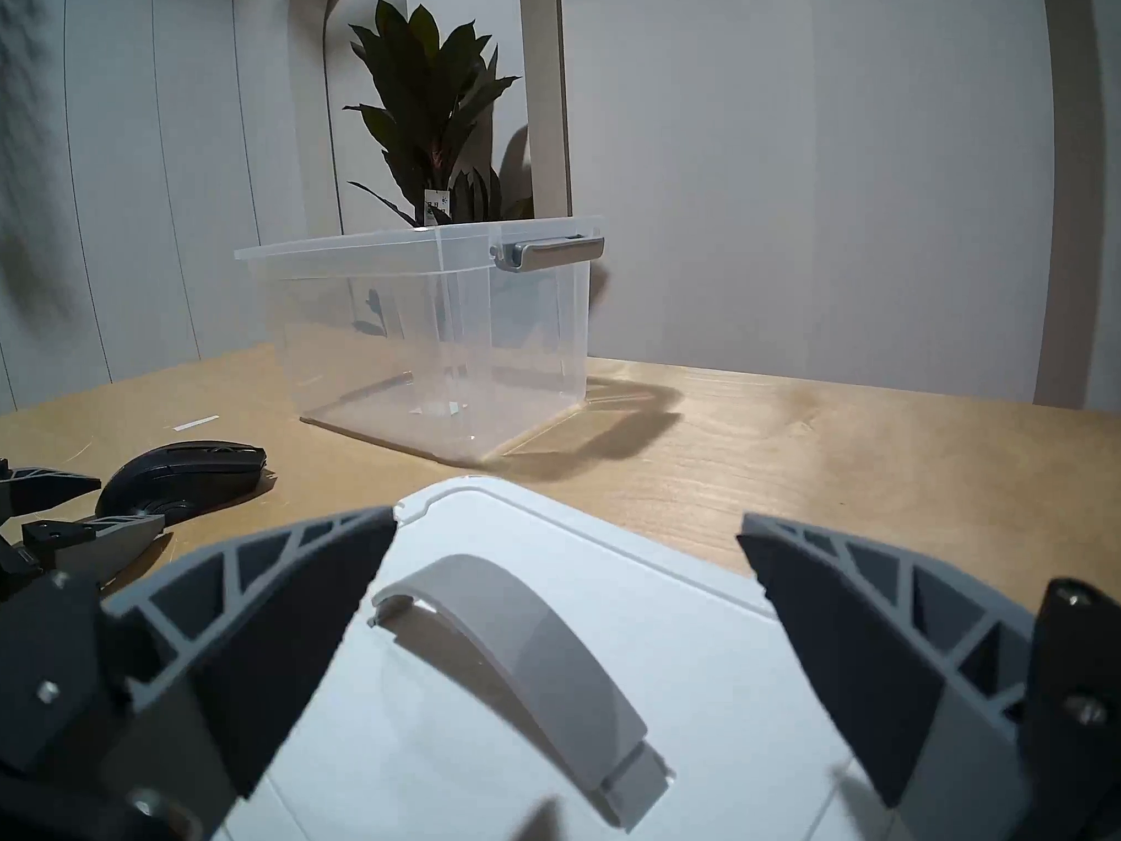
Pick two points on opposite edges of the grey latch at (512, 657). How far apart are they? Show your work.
True span ≈ 9.9 cm
Endpoints: (411, 575), (667, 782)
Span in the image = √((667 − 411)² + (782 − 575)²) = 329 px
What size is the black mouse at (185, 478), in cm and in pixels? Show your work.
True span ≈ 11.4 cm
Endpoints: (95, 512), (263, 450)
Span in the image = √((263 − 95)² + (512 − 450)²) = 179 px
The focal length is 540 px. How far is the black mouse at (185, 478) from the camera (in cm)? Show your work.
Distance = focal length × true span ÷ span in the image = 540 × 11.4 ÷ 179 = 34.4 cm
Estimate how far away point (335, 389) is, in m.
0.43
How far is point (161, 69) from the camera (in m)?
2.06
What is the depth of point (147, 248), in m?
2.15
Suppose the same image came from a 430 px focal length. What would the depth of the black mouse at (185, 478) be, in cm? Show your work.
Distance = focal length × true span ÷ span in the image = 430 × 11.4 ÷ 179 = 27.4 cm
